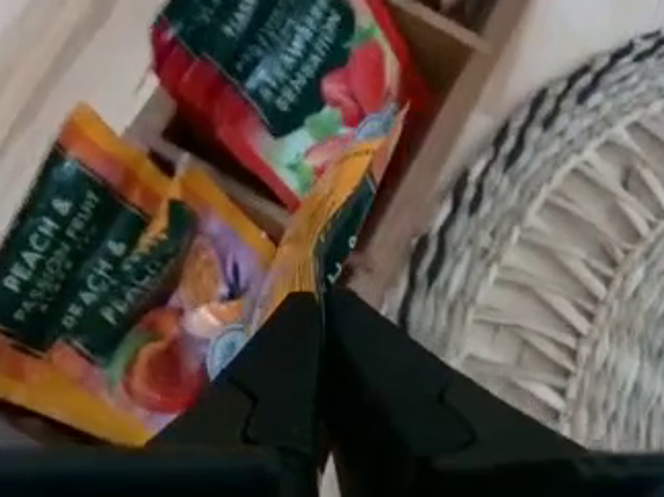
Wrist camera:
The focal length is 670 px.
How far is the spot at pixel (190, 111) to the spot at pixel (107, 422)? Give it in centimetres. Around 7.7 cm
How far is the spot at pixel (414, 126) to the spot at pixel (574, 134)? Give it in centimetres. Around 7.5 cm
How far is the spot at pixel (496, 40) to the spot at pixel (381, 348)? Give it in centimetres. Around 14.8 cm
Quick one: depth of the spot at pixel (595, 348)? Give it in centimetres. Around 23.4 cm
Estimate the camera's range to the spot at pixel (381, 348). Give it in centimetres. Around 8.4 cm
What is the depth value of the spot at pixel (496, 40)? Give it in centimetres. Around 20.4 cm
Estimate how far from the lens the spot at pixel (574, 134) is. Give it in centimetres. Around 25.2 cm
Given the spot at pixel (414, 126) and the spot at pixel (107, 422), return the one farther from the camera. The spot at pixel (414, 126)
